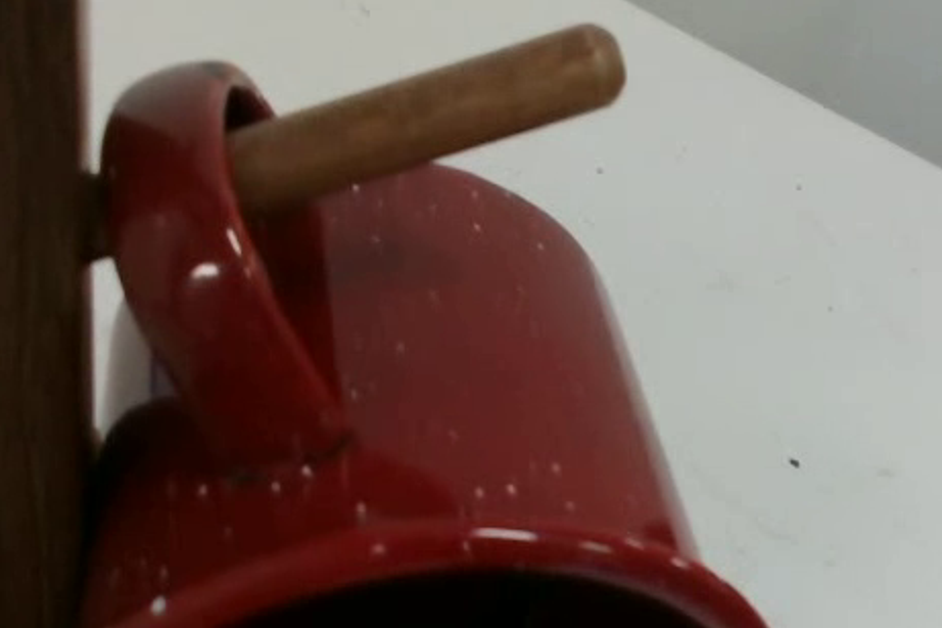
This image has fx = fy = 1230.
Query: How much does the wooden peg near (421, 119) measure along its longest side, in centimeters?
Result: The length of the wooden peg near (421, 119) is about 4.5 cm.
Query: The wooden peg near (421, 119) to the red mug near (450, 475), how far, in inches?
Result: The distance of the wooden peg near (421, 119) from the red mug near (450, 475) is about 1.6 in.
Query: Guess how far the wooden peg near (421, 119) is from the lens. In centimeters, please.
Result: The wooden peg near (421, 119) is at a depth of 13.6 cm.
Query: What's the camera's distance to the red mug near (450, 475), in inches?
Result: In camera coordinates, the red mug near (450, 475) has a depth of 5.6 in.
